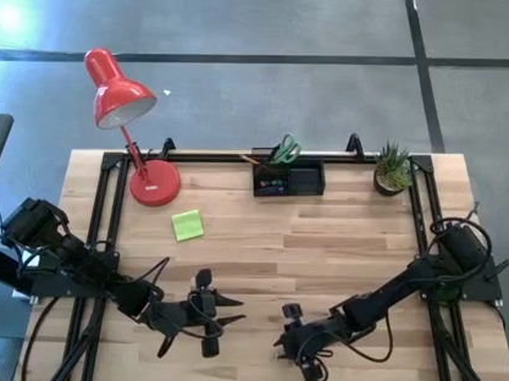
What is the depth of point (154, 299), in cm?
78.7
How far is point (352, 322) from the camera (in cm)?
80.5
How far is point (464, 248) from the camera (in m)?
0.66
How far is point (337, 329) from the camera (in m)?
0.79
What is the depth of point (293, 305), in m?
0.93
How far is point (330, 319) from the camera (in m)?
0.82
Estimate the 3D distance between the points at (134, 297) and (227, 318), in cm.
20.6
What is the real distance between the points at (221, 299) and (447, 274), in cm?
51.4
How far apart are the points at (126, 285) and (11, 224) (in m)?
0.23
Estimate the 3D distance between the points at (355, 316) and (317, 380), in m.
0.18
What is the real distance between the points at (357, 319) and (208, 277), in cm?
32.9
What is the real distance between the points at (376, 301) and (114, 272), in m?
0.51
